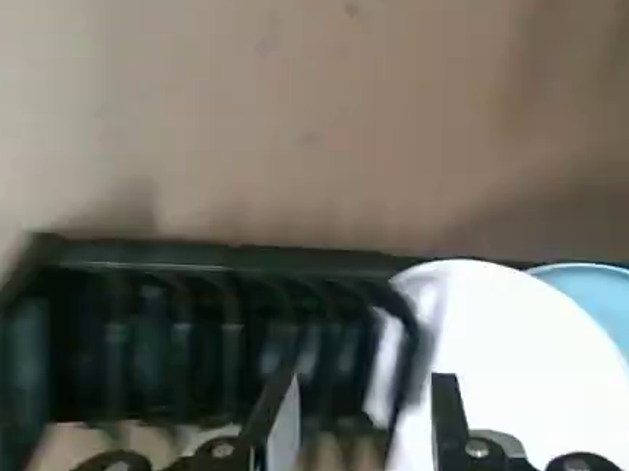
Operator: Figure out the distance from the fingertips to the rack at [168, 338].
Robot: 7.9 inches.
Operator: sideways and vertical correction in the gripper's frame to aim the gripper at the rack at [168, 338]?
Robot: 4.7 inches to the left; 1.6 inches down.
